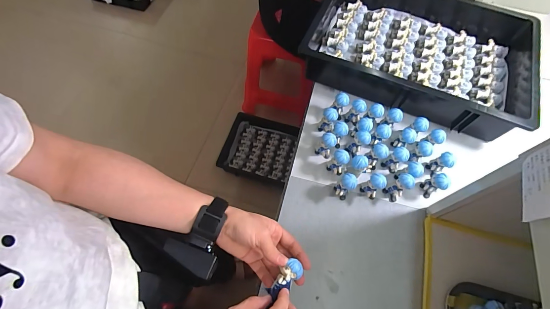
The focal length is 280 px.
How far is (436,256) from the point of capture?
451mm

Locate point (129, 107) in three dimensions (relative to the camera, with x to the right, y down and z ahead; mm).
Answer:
(-991, -321, 1898)

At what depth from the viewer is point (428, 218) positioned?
0.484 metres

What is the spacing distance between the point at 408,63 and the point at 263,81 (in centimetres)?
113.8

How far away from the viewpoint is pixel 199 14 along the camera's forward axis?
179.8cm

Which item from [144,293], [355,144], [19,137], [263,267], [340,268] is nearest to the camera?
[19,137]

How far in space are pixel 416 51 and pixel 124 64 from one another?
5.978 feet

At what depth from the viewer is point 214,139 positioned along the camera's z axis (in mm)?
1881

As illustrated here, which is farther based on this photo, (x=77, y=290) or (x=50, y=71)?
(x=50, y=71)

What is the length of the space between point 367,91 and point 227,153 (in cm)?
85.7

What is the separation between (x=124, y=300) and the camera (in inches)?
11.72

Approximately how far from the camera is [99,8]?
1.837m

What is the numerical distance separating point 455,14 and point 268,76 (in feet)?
3.605

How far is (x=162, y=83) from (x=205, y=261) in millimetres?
1790

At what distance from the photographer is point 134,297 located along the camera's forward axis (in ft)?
1.009

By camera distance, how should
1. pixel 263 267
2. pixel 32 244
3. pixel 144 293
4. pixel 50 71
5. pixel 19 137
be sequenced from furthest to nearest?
pixel 50 71, pixel 263 267, pixel 144 293, pixel 19 137, pixel 32 244

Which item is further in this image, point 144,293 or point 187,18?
point 187,18

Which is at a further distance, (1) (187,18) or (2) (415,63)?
(1) (187,18)

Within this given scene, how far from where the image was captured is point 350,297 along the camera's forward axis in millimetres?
434

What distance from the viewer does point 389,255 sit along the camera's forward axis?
0.457 m

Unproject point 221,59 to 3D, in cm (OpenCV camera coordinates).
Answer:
(-34.2, -60.4, 178.0)

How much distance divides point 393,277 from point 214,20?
1770mm

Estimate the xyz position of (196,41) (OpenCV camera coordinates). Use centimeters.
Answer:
(-50.1, -71.8, 177.2)
